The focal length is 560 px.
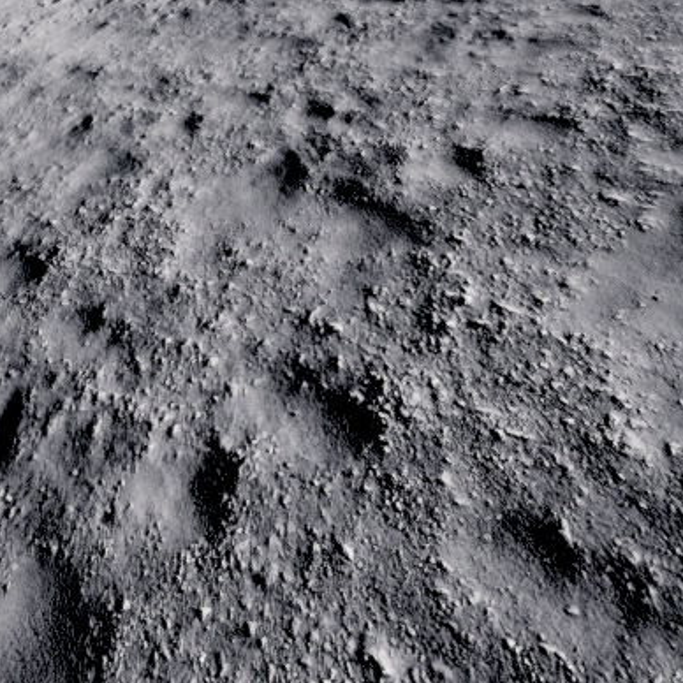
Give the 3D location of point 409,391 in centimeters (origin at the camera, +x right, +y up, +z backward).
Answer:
(45, -33, -407)

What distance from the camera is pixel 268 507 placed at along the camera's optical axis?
3676 millimetres

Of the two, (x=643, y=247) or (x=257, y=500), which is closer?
(x=257, y=500)

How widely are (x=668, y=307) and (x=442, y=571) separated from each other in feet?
8.06

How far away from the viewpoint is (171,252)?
18.5ft

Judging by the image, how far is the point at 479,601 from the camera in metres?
3.16

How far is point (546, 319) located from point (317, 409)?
179 cm

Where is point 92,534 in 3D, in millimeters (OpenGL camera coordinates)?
(-1684, -1286, -3742)

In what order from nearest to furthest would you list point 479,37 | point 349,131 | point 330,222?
point 330,222
point 349,131
point 479,37

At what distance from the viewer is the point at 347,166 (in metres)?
6.24

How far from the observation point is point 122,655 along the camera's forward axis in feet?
10.6

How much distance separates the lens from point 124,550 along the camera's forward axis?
11.9 ft

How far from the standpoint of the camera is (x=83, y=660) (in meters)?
3.25

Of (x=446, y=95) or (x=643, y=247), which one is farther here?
(x=446, y=95)

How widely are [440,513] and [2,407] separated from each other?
144 inches

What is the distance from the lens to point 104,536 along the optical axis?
3722 millimetres

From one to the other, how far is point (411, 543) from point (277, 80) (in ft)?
23.7

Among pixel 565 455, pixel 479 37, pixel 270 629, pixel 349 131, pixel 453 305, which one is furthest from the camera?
pixel 479 37

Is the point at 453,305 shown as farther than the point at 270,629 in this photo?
Yes

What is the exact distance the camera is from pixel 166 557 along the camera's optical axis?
3571 millimetres

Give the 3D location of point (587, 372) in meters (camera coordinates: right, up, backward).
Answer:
(1.58, -0.18, -3.96)

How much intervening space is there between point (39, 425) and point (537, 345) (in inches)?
153

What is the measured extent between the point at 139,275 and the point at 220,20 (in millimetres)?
8123
